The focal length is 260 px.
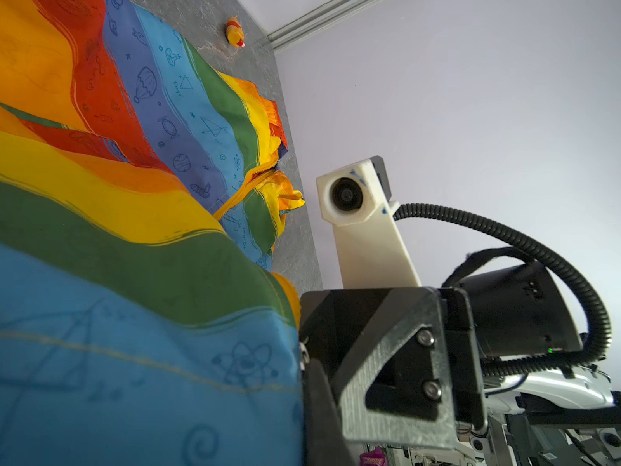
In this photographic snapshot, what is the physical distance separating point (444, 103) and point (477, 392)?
712 millimetres

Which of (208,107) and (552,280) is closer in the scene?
(552,280)

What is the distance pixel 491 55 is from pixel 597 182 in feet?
1.155

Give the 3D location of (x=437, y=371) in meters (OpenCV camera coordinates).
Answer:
(0.048, 0.049, 0.105)

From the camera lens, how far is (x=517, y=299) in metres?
0.163

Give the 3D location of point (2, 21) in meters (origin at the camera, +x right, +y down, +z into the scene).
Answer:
(-0.191, -0.122, 0.145)

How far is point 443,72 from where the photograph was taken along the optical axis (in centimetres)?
66.6

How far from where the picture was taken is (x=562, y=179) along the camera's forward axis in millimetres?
646

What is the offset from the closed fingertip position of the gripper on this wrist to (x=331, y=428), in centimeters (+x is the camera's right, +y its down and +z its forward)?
(1.3, -0.7, -3.1)

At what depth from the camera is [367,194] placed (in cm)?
13.7

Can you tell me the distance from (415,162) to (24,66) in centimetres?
72.1

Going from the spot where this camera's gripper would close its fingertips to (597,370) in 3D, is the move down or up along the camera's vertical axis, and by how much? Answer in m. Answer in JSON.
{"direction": "down", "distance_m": 0.088}

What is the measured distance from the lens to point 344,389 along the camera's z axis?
0.289ft

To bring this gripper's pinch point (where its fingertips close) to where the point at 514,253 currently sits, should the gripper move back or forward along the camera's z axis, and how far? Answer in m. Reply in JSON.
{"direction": "forward", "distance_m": 0.076}

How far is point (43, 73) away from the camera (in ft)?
0.562

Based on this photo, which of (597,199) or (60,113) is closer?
(60,113)

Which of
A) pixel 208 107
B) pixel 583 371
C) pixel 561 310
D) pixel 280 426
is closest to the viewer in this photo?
pixel 280 426

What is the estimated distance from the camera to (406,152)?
2.326 ft

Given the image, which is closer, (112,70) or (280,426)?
(280,426)

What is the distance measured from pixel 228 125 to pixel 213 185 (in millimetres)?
77

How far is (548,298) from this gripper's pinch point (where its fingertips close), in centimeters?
15.2

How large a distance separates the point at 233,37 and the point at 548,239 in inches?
31.72

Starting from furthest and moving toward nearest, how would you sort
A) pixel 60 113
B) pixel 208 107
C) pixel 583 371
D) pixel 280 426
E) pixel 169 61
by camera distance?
pixel 583 371
pixel 208 107
pixel 169 61
pixel 60 113
pixel 280 426

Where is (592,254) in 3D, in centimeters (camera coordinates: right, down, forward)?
(63.9, 4.5, 65.4)

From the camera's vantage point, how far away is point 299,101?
2.436 ft

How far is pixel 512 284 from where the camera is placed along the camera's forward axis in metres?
0.165

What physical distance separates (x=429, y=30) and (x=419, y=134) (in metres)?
0.230
